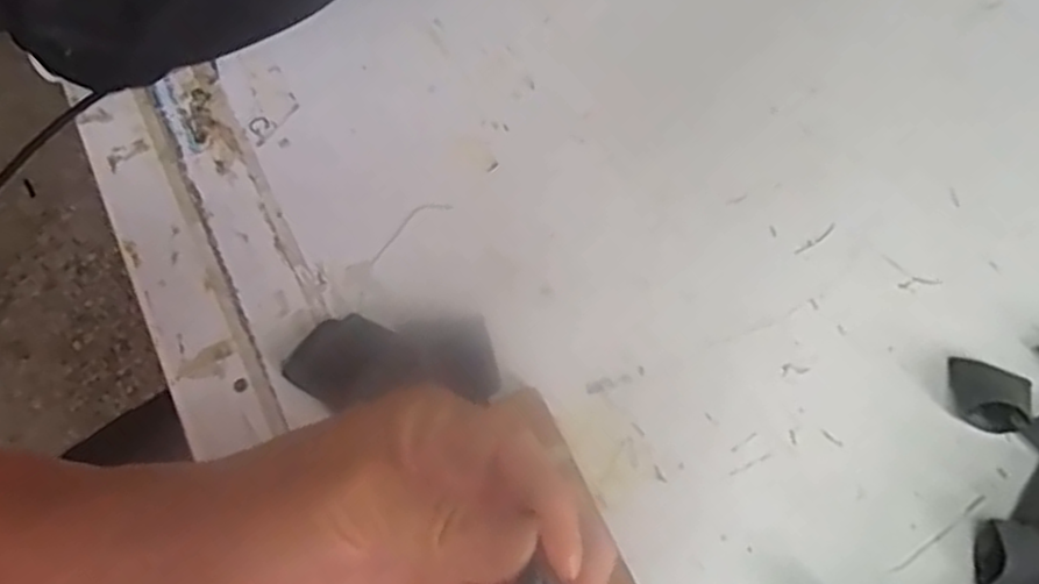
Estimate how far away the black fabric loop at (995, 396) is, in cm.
48.4
